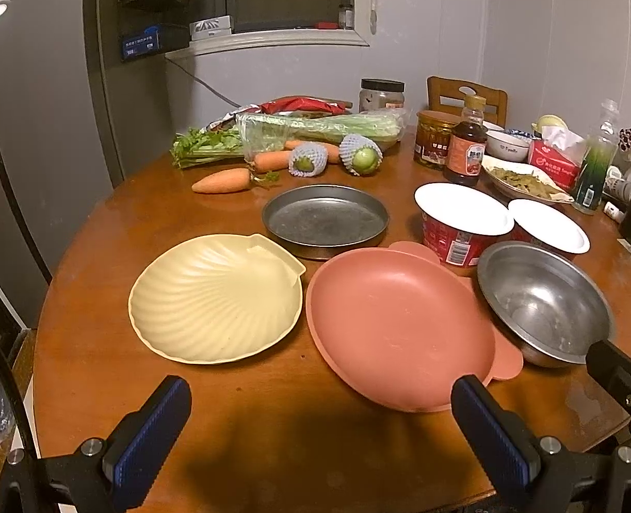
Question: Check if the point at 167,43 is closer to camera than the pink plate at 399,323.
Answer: no

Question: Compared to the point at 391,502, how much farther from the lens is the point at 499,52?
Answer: ~0.969 m

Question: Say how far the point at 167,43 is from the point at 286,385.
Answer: ~1.098 m

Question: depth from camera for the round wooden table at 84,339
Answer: ~0.222 m

